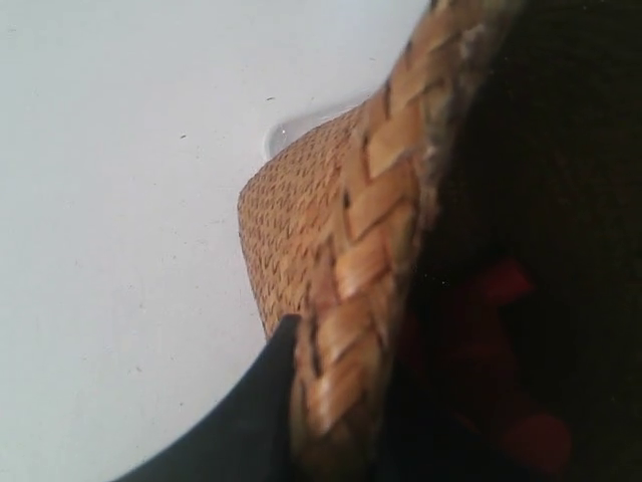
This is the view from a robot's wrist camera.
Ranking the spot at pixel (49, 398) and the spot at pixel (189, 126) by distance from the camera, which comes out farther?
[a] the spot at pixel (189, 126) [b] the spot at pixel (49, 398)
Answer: [a]
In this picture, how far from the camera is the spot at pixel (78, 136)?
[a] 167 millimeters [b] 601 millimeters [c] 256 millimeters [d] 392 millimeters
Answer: [d]
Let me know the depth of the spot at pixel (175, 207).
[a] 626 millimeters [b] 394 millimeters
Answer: [b]
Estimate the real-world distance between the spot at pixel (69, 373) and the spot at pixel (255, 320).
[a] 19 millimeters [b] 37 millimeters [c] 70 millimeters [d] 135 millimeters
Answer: [d]
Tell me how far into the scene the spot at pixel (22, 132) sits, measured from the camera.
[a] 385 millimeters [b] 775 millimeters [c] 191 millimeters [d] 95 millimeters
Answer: [a]
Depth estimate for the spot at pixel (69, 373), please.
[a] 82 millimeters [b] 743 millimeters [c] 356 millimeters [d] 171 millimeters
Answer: [c]
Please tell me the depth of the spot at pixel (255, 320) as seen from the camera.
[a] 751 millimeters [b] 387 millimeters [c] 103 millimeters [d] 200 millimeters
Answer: [b]
